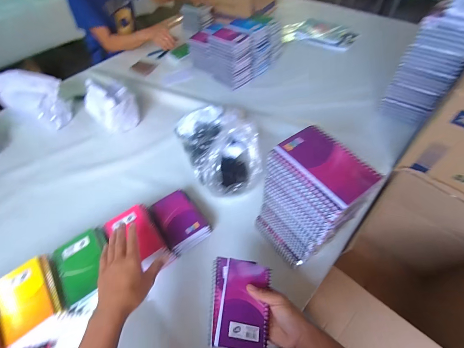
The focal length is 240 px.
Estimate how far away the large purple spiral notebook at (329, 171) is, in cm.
33.6
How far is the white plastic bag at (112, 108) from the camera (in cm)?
78.9
